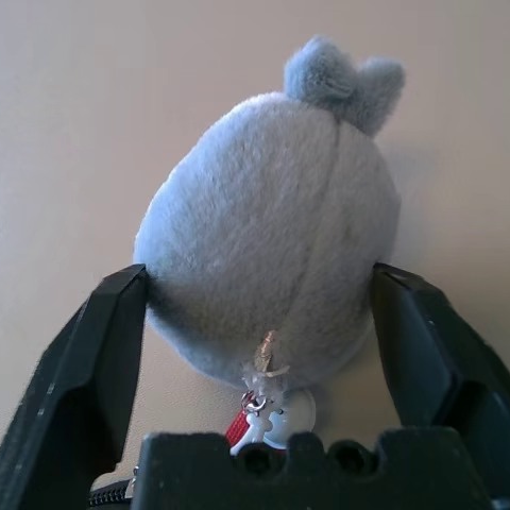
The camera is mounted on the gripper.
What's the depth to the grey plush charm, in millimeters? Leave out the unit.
108

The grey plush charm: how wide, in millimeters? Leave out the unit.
67

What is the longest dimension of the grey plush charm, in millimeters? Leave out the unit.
97

